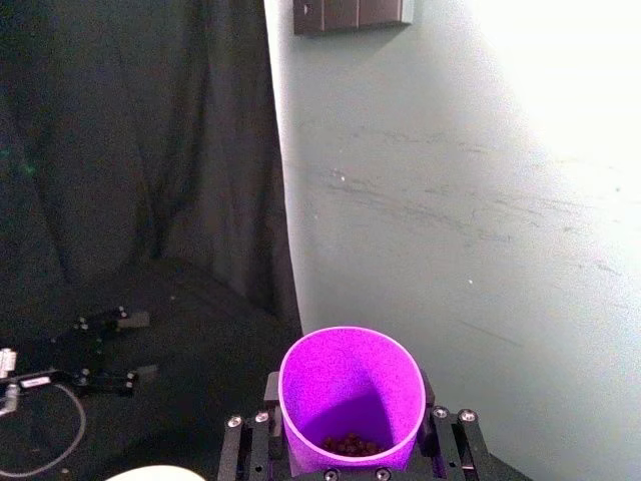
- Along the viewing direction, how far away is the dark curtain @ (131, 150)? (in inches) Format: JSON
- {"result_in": 31.5}
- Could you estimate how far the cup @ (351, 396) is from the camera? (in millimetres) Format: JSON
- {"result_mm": 164}
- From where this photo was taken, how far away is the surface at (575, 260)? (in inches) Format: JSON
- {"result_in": 23.0}
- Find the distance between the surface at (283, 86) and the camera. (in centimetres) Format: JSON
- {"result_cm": 92.1}
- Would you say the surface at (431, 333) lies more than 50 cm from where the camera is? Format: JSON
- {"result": true}
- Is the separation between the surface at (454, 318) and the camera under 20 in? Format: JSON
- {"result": false}
